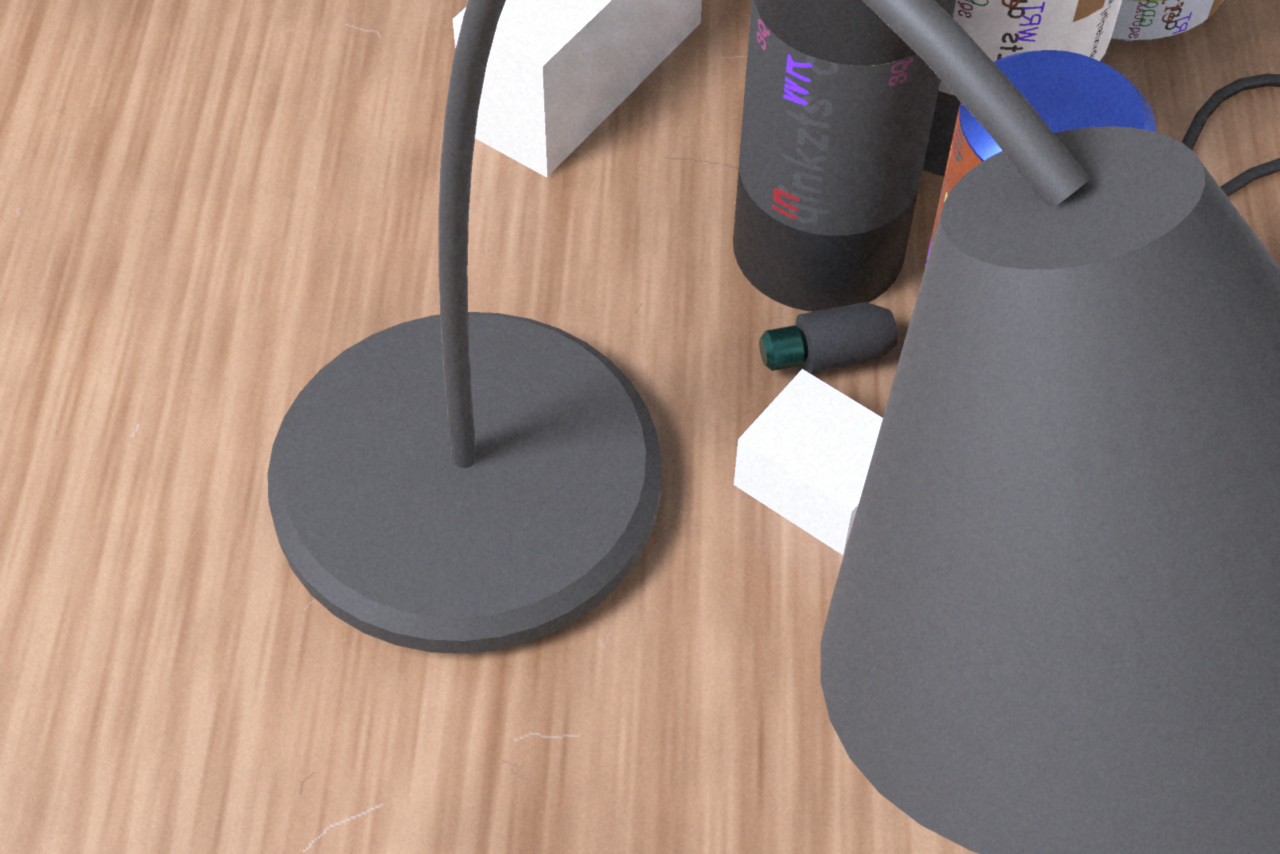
distance camera the plug located at (x=831, y=339)
(in centimetres)
~60.3 centimeters.

Give the depth of the block located at (x=810, y=458) relative to the camera. (in centimetres)
~56.8 centimeters.

Less than 32 centimeters between the lens and point (x=48, y=781)? Yes or no?
No.

From the camera, how far is point (x=25, y=144)? (in centimetres)
~67.2 centimeters.

Find the distance between point (x=859, y=159) and the camera. (in centimetres)
~57.0 centimeters.

Quick one: depth of point (x=925, y=241)? (in centimetres)
~65.1 centimeters.

Kindly provide the distance between the plug located at (x=831, y=339) and the block located at (x=810, y=458). (in centimetres)
~5.3 centimeters.

